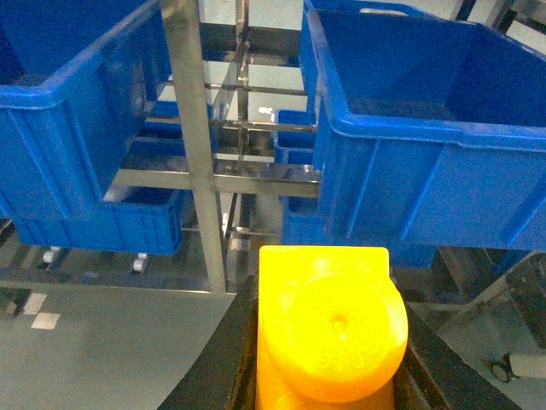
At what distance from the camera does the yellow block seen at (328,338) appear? approx. 65 mm
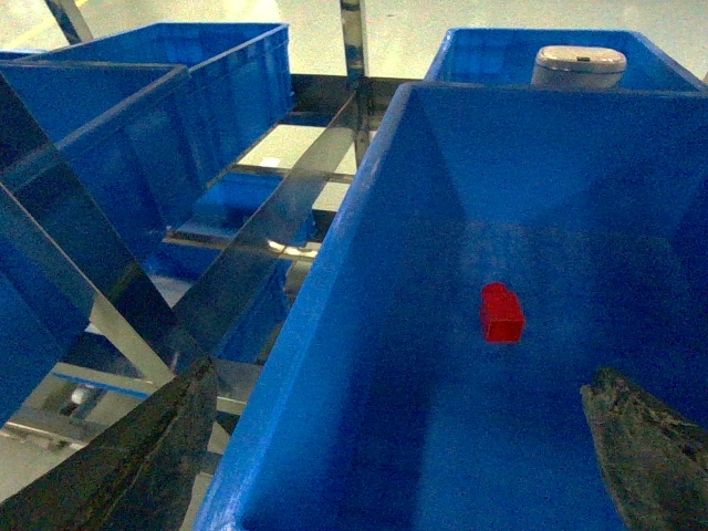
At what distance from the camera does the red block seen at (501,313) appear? approx. 412 mm
